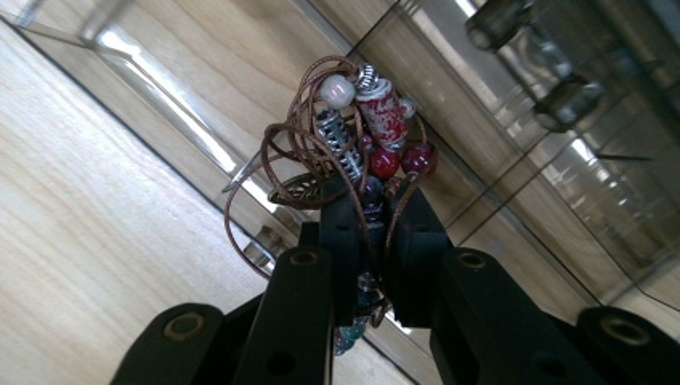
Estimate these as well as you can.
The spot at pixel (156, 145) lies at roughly 133 mm from the camera.
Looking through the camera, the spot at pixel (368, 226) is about 91 mm away.
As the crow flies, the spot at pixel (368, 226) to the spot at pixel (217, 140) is 75 mm.
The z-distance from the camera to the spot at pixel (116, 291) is 144 mm.
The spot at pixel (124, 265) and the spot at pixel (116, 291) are 12 mm apart.
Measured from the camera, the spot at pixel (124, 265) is 142 mm away.
